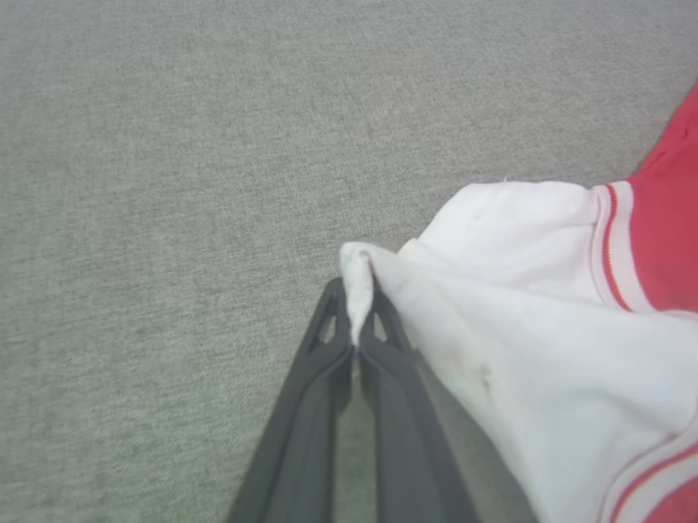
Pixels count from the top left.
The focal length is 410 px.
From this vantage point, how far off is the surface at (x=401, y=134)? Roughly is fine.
Roughly 17 centimetres

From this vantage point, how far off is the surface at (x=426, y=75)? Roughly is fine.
Roughly 20 centimetres

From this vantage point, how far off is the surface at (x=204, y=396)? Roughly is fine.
Roughly 12 centimetres

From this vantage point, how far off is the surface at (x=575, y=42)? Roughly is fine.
Roughly 21 centimetres

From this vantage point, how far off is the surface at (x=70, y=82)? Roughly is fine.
Roughly 19 centimetres

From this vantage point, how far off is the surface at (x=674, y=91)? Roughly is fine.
Roughly 20 centimetres

